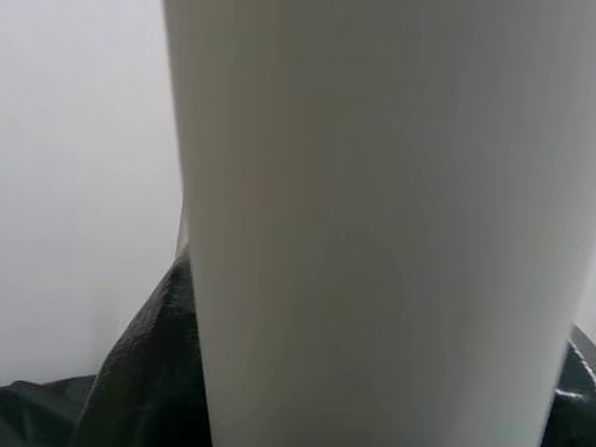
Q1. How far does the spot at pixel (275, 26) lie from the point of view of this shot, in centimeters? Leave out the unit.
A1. 4.9

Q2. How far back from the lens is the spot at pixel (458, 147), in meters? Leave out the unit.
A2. 0.052

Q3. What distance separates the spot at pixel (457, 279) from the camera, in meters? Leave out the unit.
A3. 0.057

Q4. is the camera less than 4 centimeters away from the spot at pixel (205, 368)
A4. Nope

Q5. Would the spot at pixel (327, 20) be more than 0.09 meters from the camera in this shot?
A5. Nope

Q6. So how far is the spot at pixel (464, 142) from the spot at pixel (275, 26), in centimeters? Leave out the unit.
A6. 2.1

